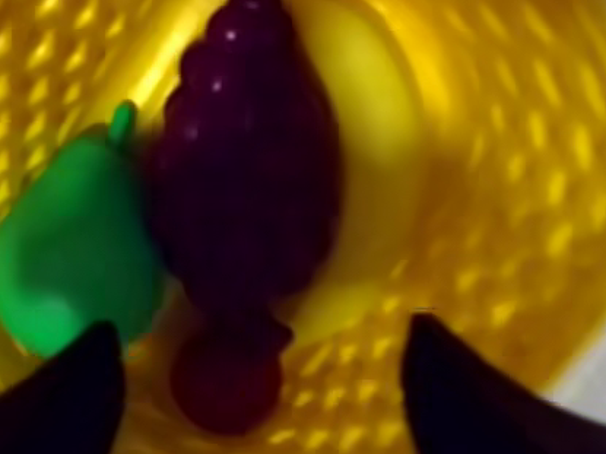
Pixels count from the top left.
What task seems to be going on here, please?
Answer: The gripper seems to be picking up toy fruit from a container or placing it there.
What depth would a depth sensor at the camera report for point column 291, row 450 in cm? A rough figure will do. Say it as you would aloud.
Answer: twenty centimetres
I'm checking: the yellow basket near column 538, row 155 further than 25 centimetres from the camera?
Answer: no
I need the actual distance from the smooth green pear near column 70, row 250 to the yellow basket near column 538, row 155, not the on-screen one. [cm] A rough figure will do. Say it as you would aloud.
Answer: fifteen centimetres
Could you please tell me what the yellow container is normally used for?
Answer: Holding or carrying items
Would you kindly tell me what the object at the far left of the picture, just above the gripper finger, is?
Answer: It is a green toy pear with a short stem.
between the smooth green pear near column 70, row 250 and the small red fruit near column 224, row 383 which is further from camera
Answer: the small red fruit
